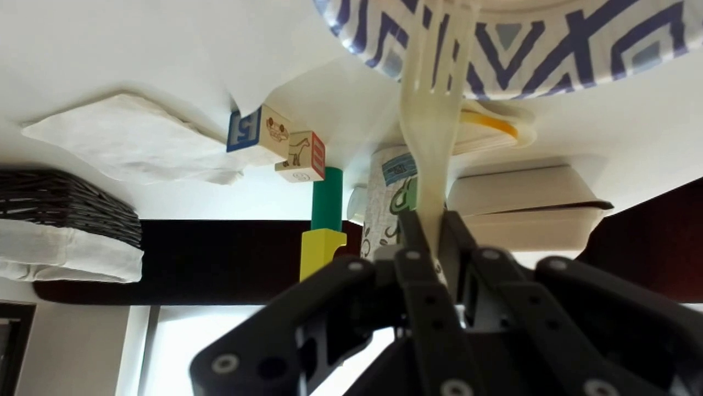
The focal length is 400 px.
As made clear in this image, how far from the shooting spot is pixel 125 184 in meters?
0.425

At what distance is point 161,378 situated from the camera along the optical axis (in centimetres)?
121.3

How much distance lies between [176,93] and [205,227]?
95.4 cm

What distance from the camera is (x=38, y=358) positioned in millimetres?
1101

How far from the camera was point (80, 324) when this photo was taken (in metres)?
1.138

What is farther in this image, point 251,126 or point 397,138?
point 397,138

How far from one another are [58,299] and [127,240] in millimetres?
869

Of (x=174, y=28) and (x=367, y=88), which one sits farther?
(x=367, y=88)

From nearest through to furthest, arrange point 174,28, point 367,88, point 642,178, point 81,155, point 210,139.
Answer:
1. point 174,28
2. point 367,88
3. point 210,139
4. point 81,155
5. point 642,178

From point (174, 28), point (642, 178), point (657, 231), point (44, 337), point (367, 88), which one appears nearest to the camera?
point (174, 28)

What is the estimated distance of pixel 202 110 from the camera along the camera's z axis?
0.279 m

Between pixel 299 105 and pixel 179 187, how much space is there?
228 mm

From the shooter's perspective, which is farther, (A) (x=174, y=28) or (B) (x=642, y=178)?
(B) (x=642, y=178)

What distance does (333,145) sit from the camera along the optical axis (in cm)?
33.2

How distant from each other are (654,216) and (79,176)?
117.4 cm

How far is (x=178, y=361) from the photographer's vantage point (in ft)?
4.016

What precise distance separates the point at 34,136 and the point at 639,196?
589 millimetres

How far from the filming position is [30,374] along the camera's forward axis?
42.87 inches

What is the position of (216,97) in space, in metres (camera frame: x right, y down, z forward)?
(-0.090, -0.067, 0.262)

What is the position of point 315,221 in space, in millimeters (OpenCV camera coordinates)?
(-35, 20, 366)

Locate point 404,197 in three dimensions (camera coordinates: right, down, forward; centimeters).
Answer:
(3.9, -0.2, 31.1)

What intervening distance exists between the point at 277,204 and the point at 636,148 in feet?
1.216

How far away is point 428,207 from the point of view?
16.4cm
